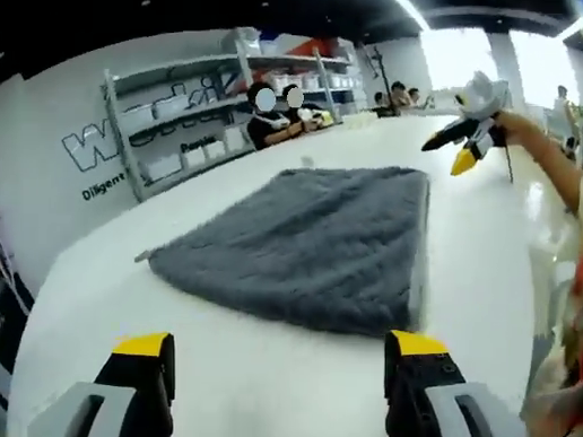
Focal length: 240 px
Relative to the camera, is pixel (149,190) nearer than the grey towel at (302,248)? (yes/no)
No.
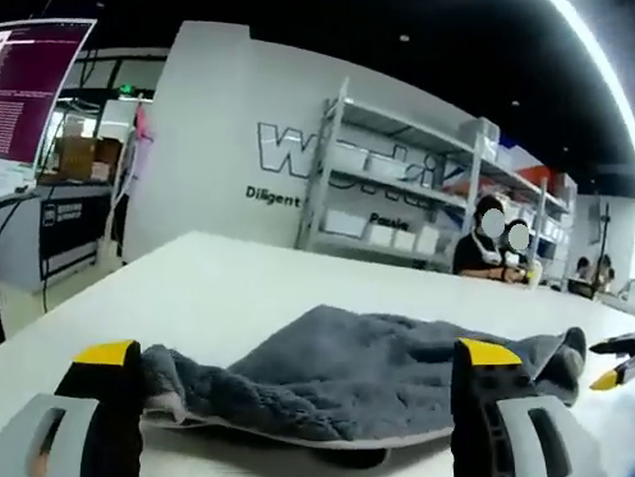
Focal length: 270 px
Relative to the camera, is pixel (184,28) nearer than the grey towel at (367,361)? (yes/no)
No.
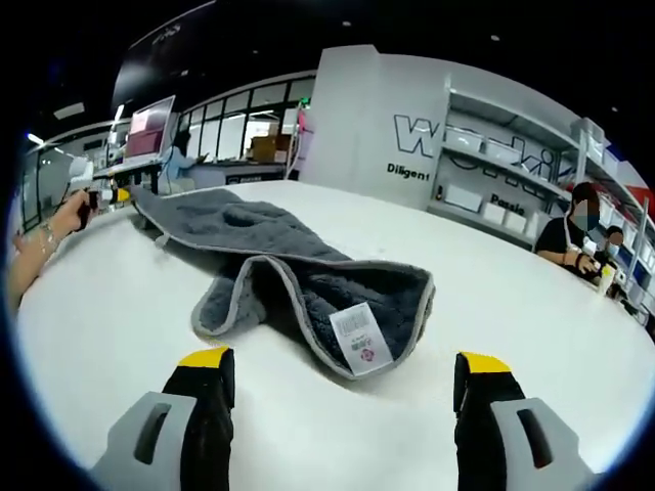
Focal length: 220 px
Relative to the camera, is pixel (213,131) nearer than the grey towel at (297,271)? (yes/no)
No.
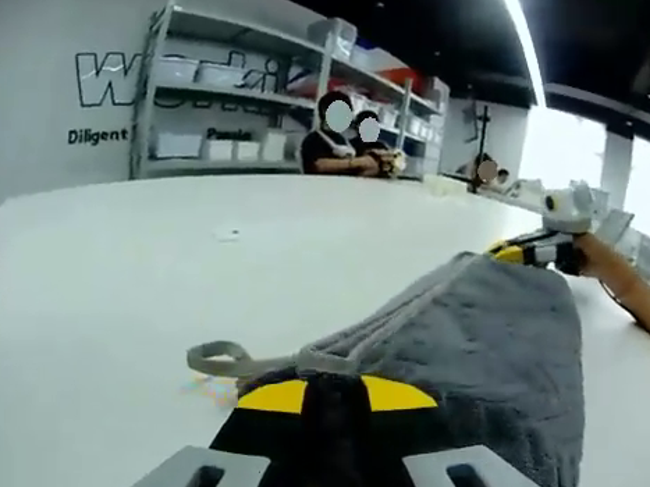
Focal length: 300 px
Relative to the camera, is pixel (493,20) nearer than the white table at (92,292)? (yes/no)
No.
